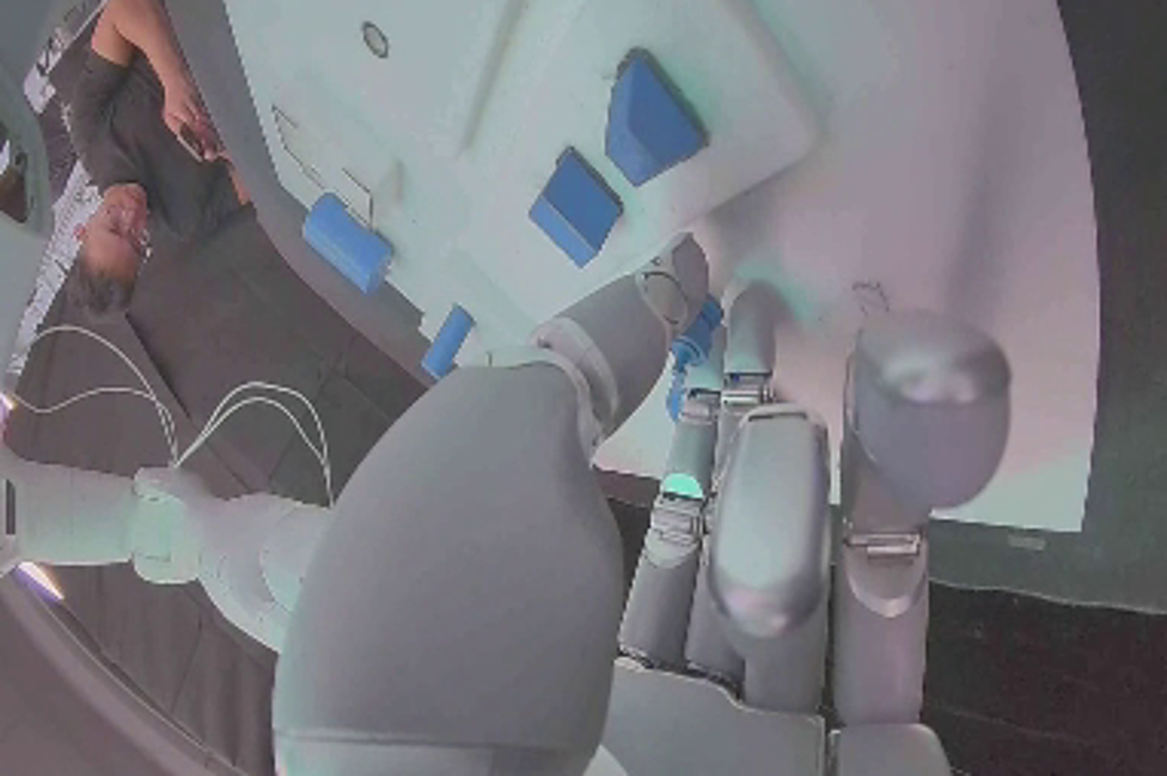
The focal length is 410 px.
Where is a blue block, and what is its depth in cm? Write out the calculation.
Position in the image: (652, 126)
Edge pixels: (614, 83), (670, 163)
Size in pixels = √((670 - 614)² + (163 - 83)²) = 98 px
Actual size ≈ 1.8 cm
Distance = focal length · actual size / size in pixels = 410 · 1.8 / 98 = 7.5 cm
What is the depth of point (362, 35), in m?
0.103
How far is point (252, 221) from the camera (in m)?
1.088
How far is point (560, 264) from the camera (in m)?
0.161
